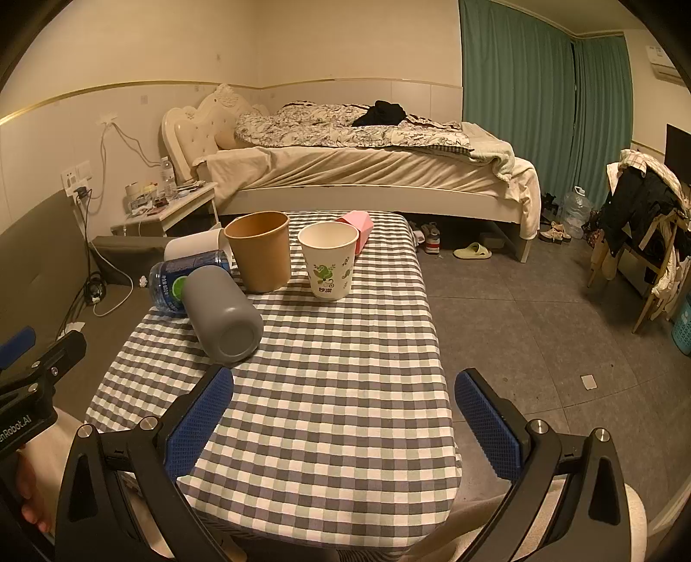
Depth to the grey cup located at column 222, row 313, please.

By my estimate, the grey cup located at column 222, row 313 is 22.7 cm from the camera.

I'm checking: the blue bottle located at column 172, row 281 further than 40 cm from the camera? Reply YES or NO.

NO.

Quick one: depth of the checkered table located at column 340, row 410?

The distance from the camera to the checkered table located at column 340, row 410 comes out to 21.4 cm.

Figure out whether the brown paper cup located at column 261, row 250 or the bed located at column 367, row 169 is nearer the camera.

From the camera's viewpoint, the closer of the bed located at column 367, row 169 and the brown paper cup located at column 261, row 250 is the brown paper cup.

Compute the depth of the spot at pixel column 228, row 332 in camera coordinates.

The image puts the spot at pixel column 228, row 332 at a depth of 22.9 cm.

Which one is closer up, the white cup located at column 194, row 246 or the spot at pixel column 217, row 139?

Looking at the white cup located at column 194, row 246 and the spot at pixel column 217, row 139, the camera sits closer to the white cup located at column 194, row 246.

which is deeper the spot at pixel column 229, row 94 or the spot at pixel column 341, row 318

When the spot at pixel column 229, row 94 and the spot at pixel column 341, row 318 are compared by camera distance, the farther is the spot at pixel column 229, row 94.

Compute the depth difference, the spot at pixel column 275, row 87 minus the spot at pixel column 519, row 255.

The depth offset of the spot at pixel column 275, row 87 relative to the spot at pixel column 519, row 255 is 72.3 cm.

